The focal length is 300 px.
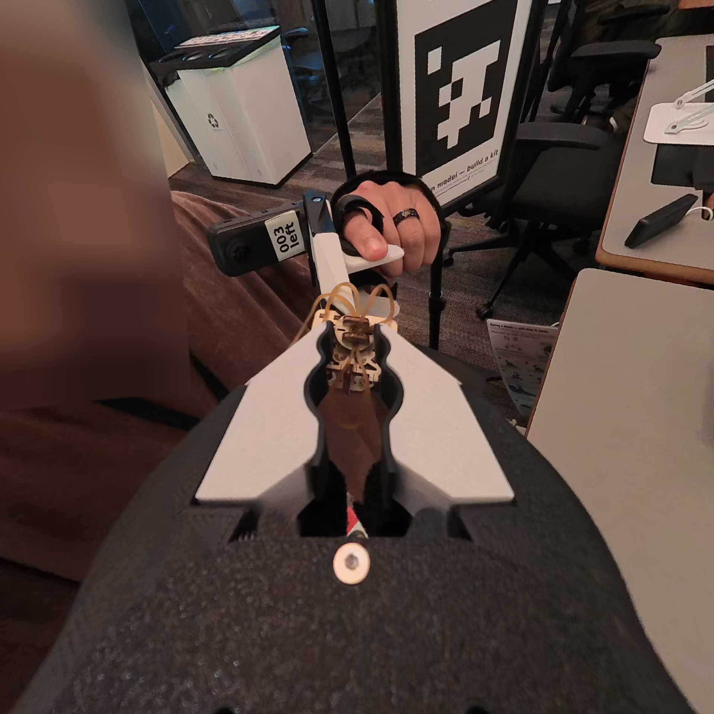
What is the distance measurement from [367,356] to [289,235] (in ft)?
0.596

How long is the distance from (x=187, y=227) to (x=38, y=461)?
0.247 meters

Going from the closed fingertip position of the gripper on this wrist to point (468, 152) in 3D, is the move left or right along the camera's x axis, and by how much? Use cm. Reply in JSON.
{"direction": "right", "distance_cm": 17.1}

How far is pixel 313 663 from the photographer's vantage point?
1.56 inches

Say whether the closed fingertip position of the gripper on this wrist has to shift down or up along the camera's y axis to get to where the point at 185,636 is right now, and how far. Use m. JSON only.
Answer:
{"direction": "down", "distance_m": 0.054}

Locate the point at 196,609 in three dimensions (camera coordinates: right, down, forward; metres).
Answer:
(-0.024, 0.038, 0.045)

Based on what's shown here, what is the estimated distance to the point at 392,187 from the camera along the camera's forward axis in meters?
0.240

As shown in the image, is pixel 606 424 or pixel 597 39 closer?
pixel 606 424

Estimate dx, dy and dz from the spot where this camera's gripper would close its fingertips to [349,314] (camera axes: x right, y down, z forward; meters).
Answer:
(-0.003, -0.008, 0.007)

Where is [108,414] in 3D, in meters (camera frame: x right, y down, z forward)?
(-0.228, 0.053, 0.275)

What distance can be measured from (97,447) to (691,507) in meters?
0.707

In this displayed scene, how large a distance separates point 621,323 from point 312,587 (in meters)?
0.726

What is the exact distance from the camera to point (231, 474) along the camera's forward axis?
0.223 ft

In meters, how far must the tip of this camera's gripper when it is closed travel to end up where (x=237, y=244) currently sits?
0.165

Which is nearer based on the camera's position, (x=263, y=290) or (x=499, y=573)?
(x=499, y=573)

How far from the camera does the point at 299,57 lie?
2.598 meters

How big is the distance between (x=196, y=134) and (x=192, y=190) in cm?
44.5

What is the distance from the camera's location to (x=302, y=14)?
279.6 cm

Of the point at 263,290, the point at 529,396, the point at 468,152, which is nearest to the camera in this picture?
the point at 263,290

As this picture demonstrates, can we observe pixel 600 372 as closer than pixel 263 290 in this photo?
No

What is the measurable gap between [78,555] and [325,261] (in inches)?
12.23

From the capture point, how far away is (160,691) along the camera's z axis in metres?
0.038

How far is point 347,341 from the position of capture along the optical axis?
0.487ft

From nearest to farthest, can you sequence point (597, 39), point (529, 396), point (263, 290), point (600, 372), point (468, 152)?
1. point (263, 290)
2. point (468, 152)
3. point (600, 372)
4. point (529, 396)
5. point (597, 39)

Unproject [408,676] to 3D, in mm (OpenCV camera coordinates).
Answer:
(7, 41, 39)

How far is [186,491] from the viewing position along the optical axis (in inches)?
2.54

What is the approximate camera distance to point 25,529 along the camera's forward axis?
0.230 metres
